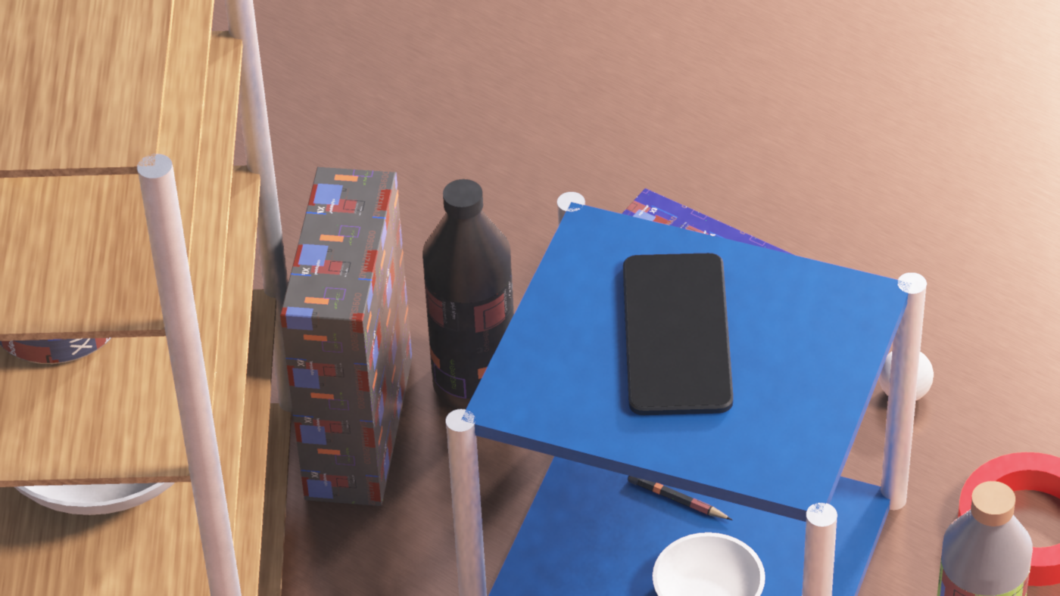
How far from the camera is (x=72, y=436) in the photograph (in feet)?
6.24

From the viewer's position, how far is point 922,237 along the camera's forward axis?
2.56 meters

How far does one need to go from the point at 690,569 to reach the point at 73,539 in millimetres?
510

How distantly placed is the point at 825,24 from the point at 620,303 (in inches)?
25.29

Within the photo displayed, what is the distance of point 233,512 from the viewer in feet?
6.65

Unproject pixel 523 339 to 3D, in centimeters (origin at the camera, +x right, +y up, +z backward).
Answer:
(-0.5, -3.0, -216.1)

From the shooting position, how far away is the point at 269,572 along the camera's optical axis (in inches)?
91.56

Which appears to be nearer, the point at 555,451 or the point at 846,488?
the point at 555,451

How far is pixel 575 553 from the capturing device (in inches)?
91.42

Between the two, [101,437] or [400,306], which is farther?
[400,306]

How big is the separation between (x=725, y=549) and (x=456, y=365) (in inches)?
10.39

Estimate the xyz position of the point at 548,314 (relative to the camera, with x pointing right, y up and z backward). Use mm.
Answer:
(13, -12, -2178)

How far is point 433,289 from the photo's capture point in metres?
2.35

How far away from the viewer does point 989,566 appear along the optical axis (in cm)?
215.2

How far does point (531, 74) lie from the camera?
8.882ft

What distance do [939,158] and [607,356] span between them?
0.58 m
